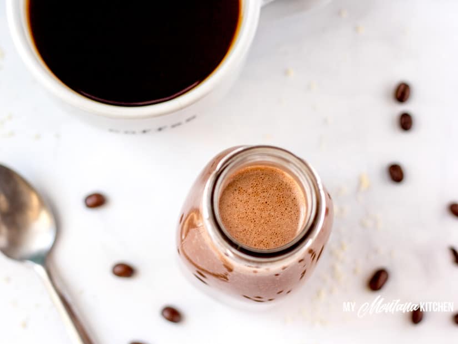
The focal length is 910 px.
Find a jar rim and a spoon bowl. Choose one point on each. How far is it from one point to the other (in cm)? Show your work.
Jar rim: at (311, 206), depth: about 35.8 cm
Spoon bowl: at (14, 214), depth: about 46.8 cm
Difference in the image plane: about 13.7 cm
Depth difference = 46.8 - 35.8 = 11.0 cm
Distance = sqrt(difference in the image plane^2 + depth difference^2) = sqrt(13.7^2 + 11.0^2) = 17.6 cm
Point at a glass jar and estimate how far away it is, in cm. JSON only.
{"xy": [239, 258], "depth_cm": 35.5}
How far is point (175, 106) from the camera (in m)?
0.386
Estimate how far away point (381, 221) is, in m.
0.473
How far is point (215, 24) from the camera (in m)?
0.403
